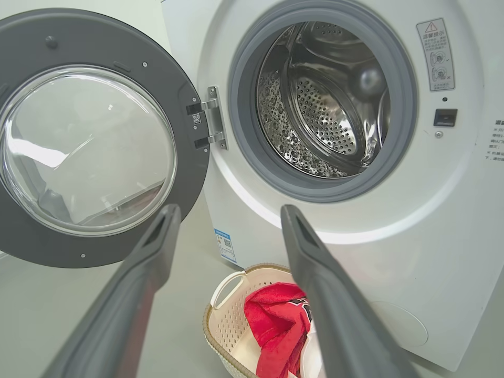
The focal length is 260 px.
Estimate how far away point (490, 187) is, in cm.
29.6
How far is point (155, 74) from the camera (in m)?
0.475
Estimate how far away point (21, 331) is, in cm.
76.2
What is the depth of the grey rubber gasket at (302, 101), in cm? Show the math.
Physical span ≈ 32.6 cm
Edge pixels: (228, 101), (417, 101)
Apparent span = 417 - 228 = 189 px
Distance from the camera = focal length * physical span / apparent span = 260 * 32.6 / 189 = 44.8 cm
